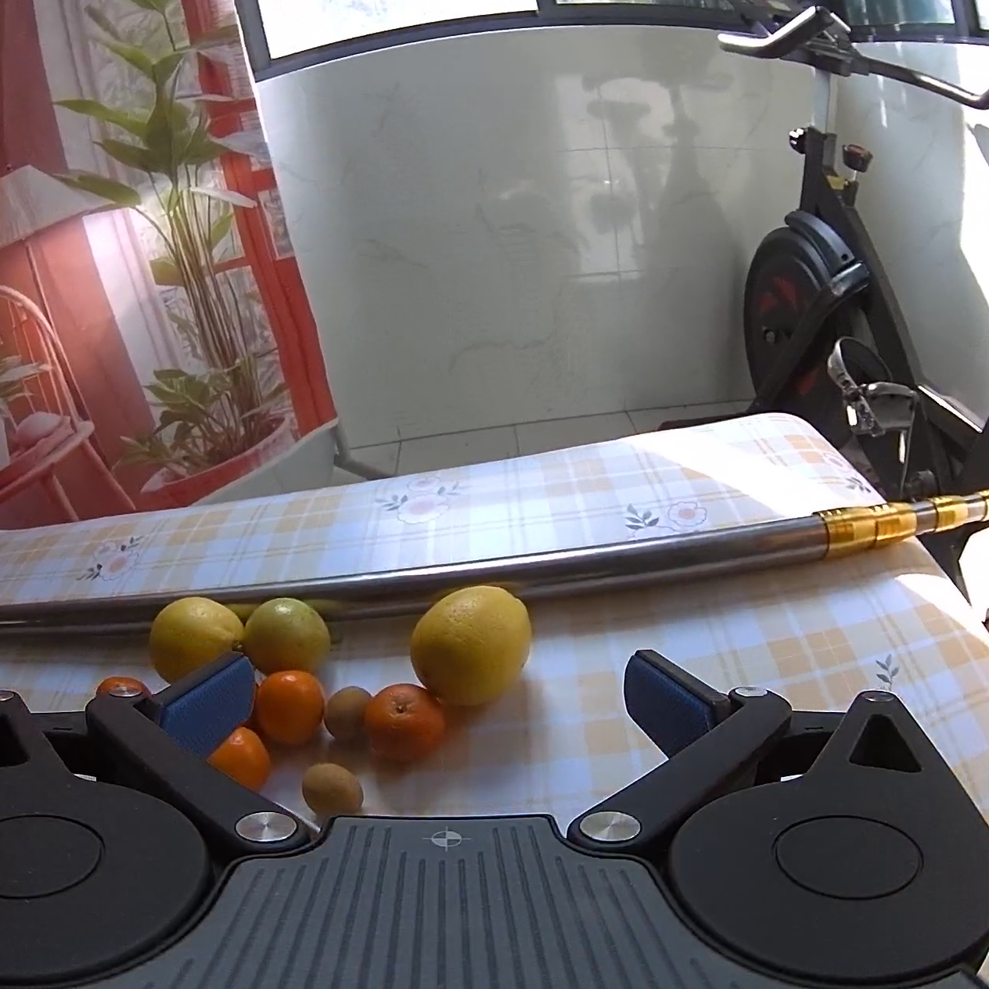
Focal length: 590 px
The physical width of the big pebbled lemon at (468, 648) comes out to 55 millimeters.
Between the big pebbled lemon at (468, 648) and the exercise bike at (803, 337), the one that lies farther from the camera is the exercise bike.
The camera sees the long metal pole at (838, 531) at a depth of 285 millimeters.
